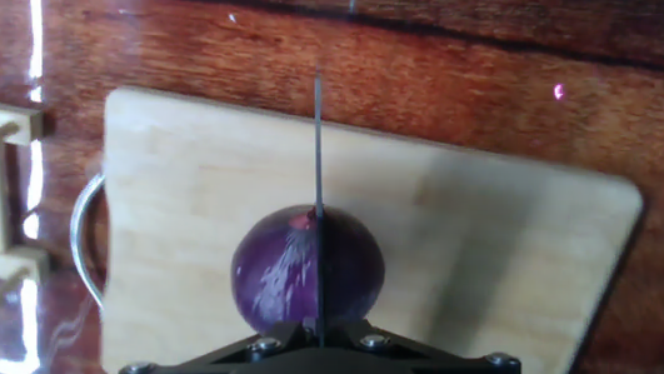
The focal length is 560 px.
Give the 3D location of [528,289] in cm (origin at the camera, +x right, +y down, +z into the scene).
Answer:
(13.0, 6.8, 37.7)

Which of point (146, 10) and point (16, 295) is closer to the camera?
point (146, 10)

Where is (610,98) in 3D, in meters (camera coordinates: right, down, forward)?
(0.166, -0.053, 0.337)

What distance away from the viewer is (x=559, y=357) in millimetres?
397

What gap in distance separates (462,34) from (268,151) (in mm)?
136

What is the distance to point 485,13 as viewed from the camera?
1.060 ft

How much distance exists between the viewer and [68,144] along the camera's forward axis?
0.384m

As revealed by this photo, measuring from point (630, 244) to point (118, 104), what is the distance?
342 mm

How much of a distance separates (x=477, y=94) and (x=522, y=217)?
8.2 centimetres

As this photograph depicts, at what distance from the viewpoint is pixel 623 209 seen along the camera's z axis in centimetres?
34.7

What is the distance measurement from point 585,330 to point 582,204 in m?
0.110

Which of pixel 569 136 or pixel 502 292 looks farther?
pixel 502 292

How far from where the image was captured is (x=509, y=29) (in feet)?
1.070

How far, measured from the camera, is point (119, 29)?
13.69 inches

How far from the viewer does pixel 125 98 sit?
1.141ft

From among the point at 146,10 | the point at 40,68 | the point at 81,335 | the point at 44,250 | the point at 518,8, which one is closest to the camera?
the point at 518,8

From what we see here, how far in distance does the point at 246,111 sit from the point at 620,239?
0.806 ft

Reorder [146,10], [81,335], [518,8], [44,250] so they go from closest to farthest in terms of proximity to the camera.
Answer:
[518,8]
[146,10]
[44,250]
[81,335]

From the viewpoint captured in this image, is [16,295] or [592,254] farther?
[16,295]

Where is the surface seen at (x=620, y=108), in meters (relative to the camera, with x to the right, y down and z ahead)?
(0.173, -0.047, 0.339)

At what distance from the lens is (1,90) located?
1.222 ft

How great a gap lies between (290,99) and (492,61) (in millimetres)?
125

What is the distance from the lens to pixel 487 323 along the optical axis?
0.390 m
